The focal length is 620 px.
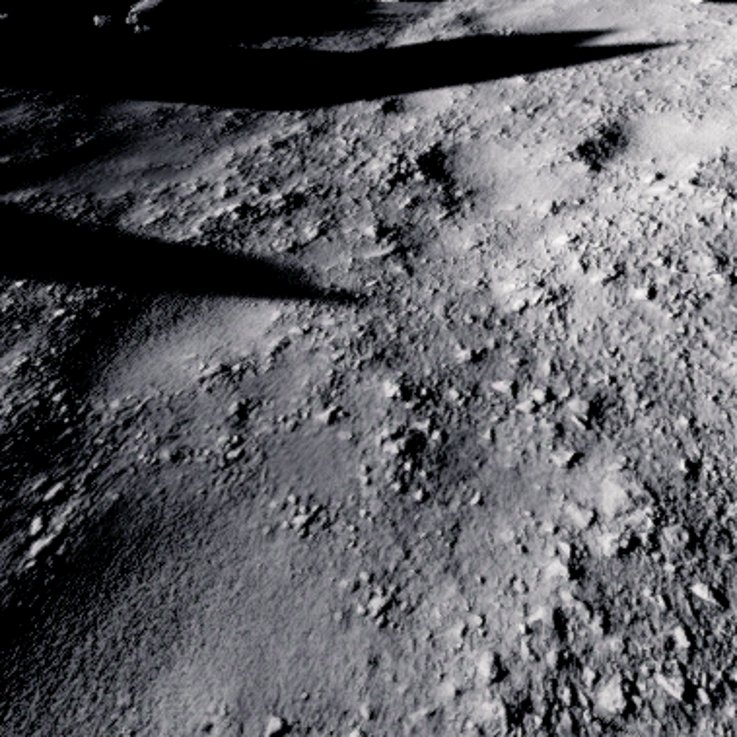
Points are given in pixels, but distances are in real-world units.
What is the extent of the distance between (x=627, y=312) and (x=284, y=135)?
3.45 metres

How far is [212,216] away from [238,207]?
19cm

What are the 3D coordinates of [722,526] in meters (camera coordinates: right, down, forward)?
(1.03, 0.44, 1.95)

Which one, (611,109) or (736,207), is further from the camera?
(611,109)

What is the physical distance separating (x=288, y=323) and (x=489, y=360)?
0.93 metres

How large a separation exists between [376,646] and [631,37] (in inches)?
204

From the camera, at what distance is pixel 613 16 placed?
17.9 ft

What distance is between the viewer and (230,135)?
512cm

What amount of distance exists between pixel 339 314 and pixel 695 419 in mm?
1486

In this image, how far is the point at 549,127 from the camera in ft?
13.3

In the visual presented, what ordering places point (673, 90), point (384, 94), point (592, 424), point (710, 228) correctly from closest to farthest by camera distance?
point (592, 424) → point (710, 228) → point (673, 90) → point (384, 94)

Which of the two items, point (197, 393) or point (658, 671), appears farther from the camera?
point (197, 393)

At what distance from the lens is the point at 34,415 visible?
2.54 metres

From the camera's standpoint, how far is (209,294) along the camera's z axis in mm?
3138

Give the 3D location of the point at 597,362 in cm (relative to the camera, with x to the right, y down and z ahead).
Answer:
(88, -4, 246)

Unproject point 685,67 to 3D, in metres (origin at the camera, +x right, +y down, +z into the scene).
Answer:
(2.25, -2.16, 4.28)

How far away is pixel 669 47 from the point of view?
4.61 metres

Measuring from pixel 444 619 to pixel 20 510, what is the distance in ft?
4.83

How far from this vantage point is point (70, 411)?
2539 mm

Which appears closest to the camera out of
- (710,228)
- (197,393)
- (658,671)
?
(658,671)

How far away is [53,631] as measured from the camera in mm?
1873

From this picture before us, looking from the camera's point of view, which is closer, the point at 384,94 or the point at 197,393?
the point at 197,393

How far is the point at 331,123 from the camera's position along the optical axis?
506cm
